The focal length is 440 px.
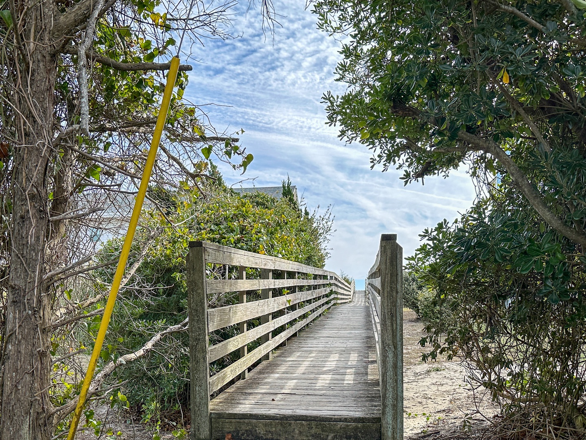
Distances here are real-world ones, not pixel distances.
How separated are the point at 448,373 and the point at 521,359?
13.6 ft

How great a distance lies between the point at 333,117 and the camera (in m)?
4.59

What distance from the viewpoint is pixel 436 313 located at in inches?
158

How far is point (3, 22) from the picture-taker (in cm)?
259

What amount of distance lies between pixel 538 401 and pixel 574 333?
69 centimetres

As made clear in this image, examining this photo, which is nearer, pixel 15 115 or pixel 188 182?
pixel 15 115

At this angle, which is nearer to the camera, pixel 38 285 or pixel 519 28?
pixel 38 285

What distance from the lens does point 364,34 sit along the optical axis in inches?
184

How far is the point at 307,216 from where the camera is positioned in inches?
801

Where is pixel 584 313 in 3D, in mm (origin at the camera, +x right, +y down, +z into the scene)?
(2104, 670, 3160)

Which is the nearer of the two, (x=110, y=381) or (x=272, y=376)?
(x=272, y=376)

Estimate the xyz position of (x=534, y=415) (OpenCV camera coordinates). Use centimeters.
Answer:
(200, 162, 362)

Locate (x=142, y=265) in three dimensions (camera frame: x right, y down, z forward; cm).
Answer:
(-202, 61, 590)

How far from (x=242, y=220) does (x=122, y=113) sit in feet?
10.8

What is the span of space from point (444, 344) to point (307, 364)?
4.94 ft

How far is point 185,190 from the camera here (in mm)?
3576

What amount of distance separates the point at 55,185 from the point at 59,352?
1315mm

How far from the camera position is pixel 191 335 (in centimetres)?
300

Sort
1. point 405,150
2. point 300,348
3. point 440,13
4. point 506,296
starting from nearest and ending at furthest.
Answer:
1. point 440,13
2. point 506,296
3. point 405,150
4. point 300,348

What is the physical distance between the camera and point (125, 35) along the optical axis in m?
3.13

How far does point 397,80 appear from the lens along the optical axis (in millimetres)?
3422

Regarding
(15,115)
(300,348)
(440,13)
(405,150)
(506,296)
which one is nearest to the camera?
(15,115)

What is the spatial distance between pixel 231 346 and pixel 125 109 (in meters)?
2.04
